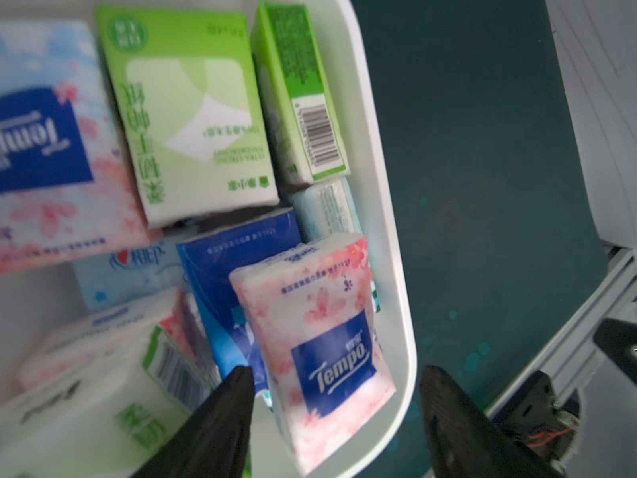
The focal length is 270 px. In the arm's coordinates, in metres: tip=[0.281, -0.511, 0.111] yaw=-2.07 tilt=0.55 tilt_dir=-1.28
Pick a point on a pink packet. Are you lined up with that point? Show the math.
Pink packet: at (323, 314)
Going straight down, the gripper lands at: (332, 373)
Gap right in the image ≈ -0.003 m
Gap up in the image ≈ 0.022 m
Image right, in the arm's axes = (cos(yaw), sin(yaw)) = (cos(-2.07), sin(-2.07)) = (-0.479, -0.878)
Image up, in the arm's axes = (-sin(yaw), cos(yaw)) = (0.878, -0.479)
Move = gap right × image right + gap up × image up = -0.003 × (-0.479, -0.878) + 0.022 × (0.878, -0.479) = (0.021, -0.008) m
Goal = tip + move = (0.281, -0.511) + (0.021, -0.008) = (0.302, -0.519) m
Length of the move = √(0.021² + (-0.008)²) = 0.022 m
Lined up (within 0.02 m)? 0.022 ≥ 0.02, so no
